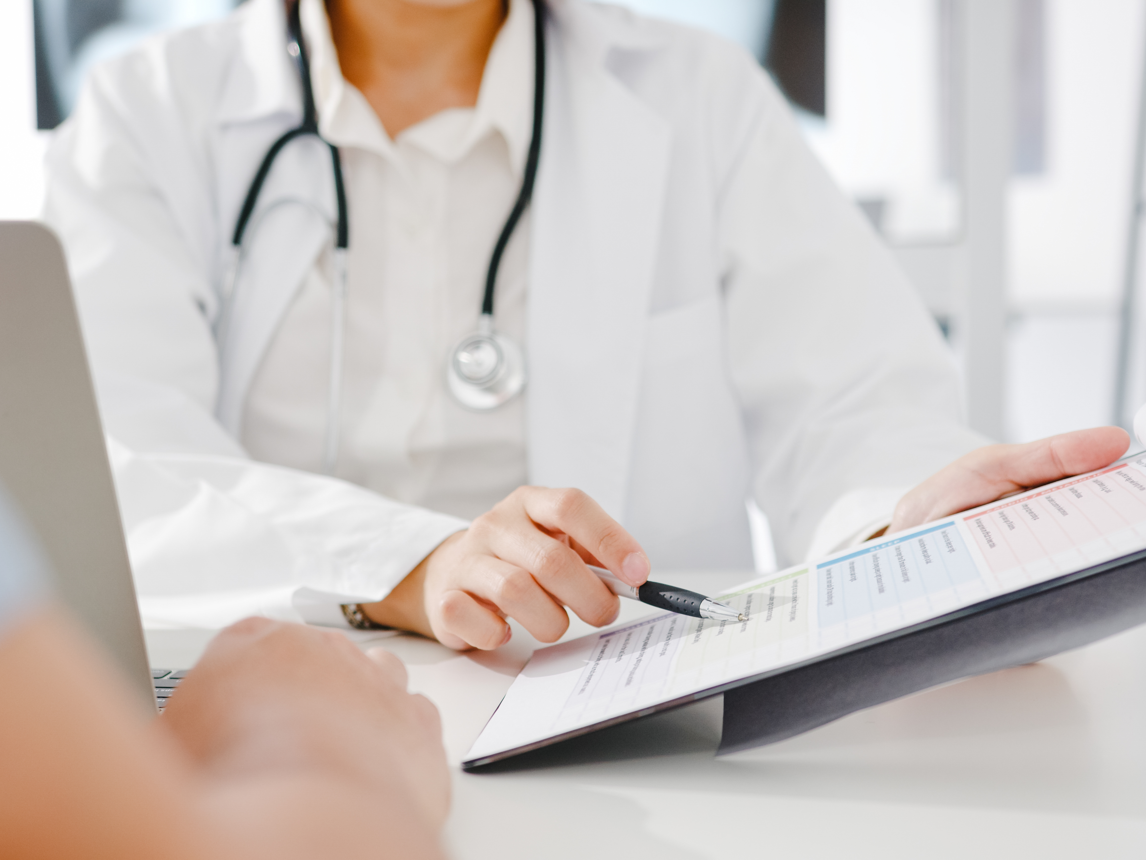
Input: For the log: distance between the pen at (x=670, y=599) and the printed form at (x=854, y=596)? [inches] Reply in plain English.
Output: Around 3.5 inches, point to point.
Input: Give the depth of the pen relative to the camera. [inches] Reply in plain English.
Output: Depth: 20.6 inches.
Input: Compare the depth of the black clipboard back at (x=1014, y=628) and the stethoscope chest piece. Which is farther? Reply in plain English.
Output: I think the stethoscope chest piece.
Input: What depth does the camera see the printed form at? [inches] Reply in plain English.
Output: The printed form sits about 18.0 inches away.
Input: How much distance separates the camera from the spot at (x=383, y=247)? [inches] Reply in plain English.
Output: Close to 37.0 inches.
Input: What distance is the spot at (x=285, y=493) from the camera at? [inches] Reply in plain English.
Output: Maybe 28.3 inches.
Input: What is the direct line distance between the black clipboard back at (x=1014, y=628) and the stethoscope chest piece at (x=485, y=369)? [inches] Reply in plain English.
Output: About 21.4 inches apart.
Input: Tell me if the spot at (x=849, y=334) is beyond 50 inches from the camera.
Output: No
